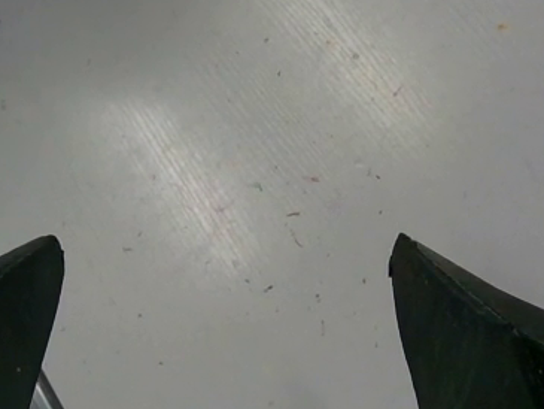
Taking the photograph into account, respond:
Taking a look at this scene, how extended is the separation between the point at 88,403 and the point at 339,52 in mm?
305

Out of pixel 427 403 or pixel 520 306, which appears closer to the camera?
pixel 520 306

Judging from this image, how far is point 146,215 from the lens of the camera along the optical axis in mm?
421

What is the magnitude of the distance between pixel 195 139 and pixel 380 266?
154mm

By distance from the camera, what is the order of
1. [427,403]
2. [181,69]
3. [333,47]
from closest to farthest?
[427,403] → [333,47] → [181,69]

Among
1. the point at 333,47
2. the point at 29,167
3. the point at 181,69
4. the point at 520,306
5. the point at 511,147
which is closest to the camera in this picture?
the point at 520,306

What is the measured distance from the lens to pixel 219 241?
1.331 feet

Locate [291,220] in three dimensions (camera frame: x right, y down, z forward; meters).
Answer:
(0.013, 0.010, 0.394)

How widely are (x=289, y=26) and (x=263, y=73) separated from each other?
0.04 meters

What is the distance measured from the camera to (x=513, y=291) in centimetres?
35.7

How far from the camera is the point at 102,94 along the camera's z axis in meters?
0.44

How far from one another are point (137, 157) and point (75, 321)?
13.0 centimetres

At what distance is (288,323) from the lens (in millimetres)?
390

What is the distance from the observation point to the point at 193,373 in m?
0.40

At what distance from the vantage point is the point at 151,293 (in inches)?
16.40

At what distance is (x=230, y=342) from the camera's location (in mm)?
399

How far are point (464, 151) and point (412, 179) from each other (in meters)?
0.04

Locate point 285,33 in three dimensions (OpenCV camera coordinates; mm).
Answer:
(9, -119, 403)

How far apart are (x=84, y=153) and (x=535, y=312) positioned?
0.39 meters

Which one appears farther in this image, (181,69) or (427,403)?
(181,69)

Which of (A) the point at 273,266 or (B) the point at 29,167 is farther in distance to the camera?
(B) the point at 29,167

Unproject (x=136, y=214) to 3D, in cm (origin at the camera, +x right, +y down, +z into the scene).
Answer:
(-9.9, 0.7, 42.3)

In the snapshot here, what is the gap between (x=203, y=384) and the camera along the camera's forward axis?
40.2cm
